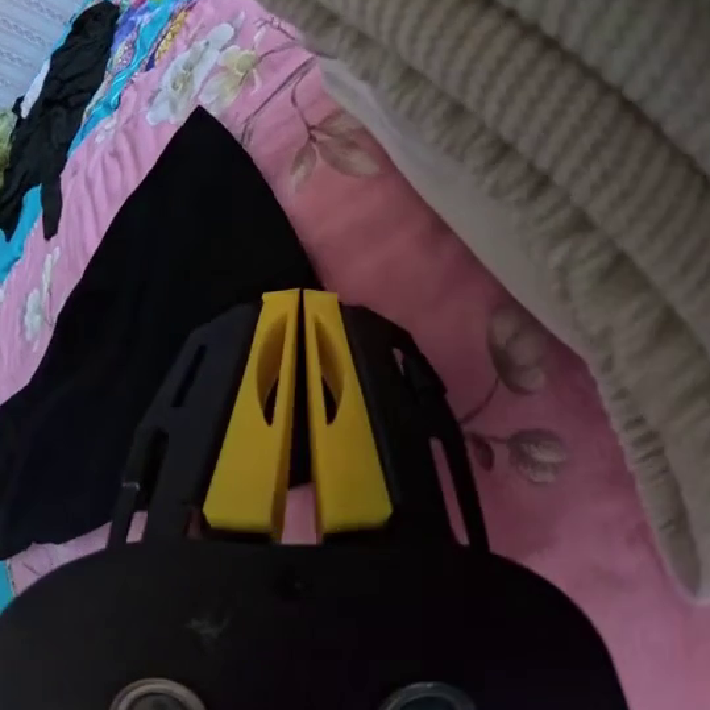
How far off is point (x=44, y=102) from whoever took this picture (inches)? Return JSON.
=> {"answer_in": 21.7}
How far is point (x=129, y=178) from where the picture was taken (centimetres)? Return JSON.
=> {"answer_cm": 36.3}
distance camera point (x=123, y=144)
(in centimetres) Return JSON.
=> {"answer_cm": 38.1}
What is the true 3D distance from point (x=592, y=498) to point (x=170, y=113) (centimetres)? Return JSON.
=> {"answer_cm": 50.9}
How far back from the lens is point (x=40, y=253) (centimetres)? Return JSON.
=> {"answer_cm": 53.2}
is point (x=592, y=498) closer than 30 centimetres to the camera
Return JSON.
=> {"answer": true}
